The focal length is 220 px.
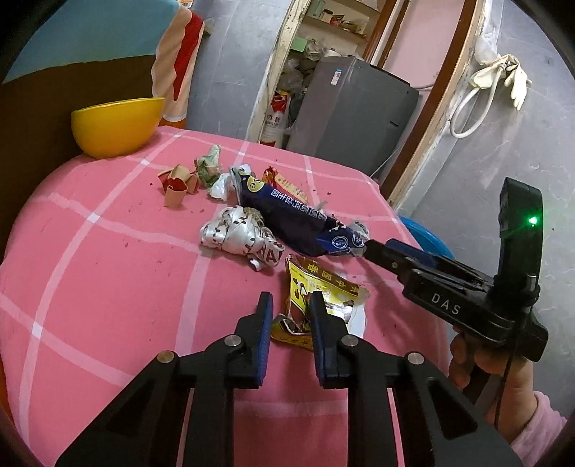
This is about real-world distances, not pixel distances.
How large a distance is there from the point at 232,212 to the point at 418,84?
1513 millimetres

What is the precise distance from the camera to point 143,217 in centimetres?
15.3

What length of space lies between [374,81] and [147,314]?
1.274 metres

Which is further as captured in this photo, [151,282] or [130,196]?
[130,196]

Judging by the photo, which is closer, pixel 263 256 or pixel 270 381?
pixel 270 381

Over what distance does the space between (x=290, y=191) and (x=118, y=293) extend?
7.15 inches

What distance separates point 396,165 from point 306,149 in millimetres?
556

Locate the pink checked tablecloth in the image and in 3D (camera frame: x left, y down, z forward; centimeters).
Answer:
(108,287), at (11.5, 2.9, 10.4)

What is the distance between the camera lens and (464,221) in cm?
69.7

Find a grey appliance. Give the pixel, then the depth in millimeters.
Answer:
(349,108), 964 millimeters

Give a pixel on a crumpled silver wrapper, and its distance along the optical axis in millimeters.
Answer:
(237, 234), 143 millimeters

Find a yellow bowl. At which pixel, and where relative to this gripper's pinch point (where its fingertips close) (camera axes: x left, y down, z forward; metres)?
(115, 126), offset (0.189, -0.162, 0.029)

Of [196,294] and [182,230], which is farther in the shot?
[182,230]

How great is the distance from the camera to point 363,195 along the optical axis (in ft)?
1.009

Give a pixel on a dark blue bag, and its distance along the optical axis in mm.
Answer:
[291, 219], 164 mm

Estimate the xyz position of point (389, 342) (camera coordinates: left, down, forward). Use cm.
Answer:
(-7.7, 7.7, 14.3)

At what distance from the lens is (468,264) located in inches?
25.80

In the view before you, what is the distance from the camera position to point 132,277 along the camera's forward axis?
116 millimetres

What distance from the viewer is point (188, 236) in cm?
15.7

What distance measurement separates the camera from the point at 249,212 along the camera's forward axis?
0.522 feet

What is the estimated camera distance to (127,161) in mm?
191

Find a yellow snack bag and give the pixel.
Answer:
(327,293)

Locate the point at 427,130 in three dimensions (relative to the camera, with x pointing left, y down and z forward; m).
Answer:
(-0.621, -0.498, 0.750)
